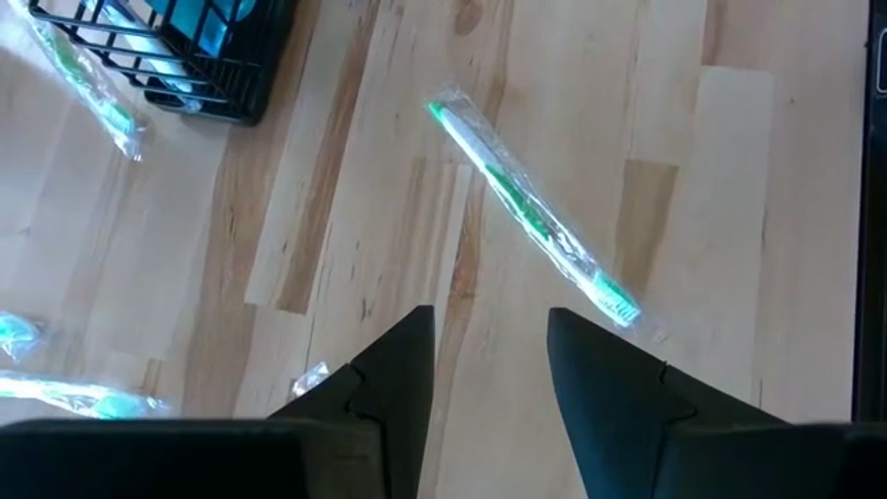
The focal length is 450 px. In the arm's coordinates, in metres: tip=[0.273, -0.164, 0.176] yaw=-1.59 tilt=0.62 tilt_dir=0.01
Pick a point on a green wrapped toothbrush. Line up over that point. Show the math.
Green wrapped toothbrush: pixel (534, 221)
Going straight down, the gripper lands at: (469, 359)
Error right in the picture ≈ 0.039 m
Error up in the picture ≈ 0.081 m
Picture right, in the arm's axes = (cos(yaw), sin(yaw)) = (cos(-1.59), sin(-1.59)) = (-0.019, -1.000)
Picture up, in the arm's axes = (-sin(yaw), cos(yaw)) = (1.000, -0.019)
Move = error right * picture right + error up * picture up = 0.039 * (-0.019, -1.000) + 0.081 * (1.000, -0.019) = (0.080, -0.041) m
Goal = tip + move = (0.273, -0.164) + (0.080, -0.041) = (0.353, -0.205) m
Length of the move = sqrt(0.080^2 + (-0.041)^2) = 0.090 m
Lined up to begin with (within 0.02 m)? 0.090 >= 0.02, so no
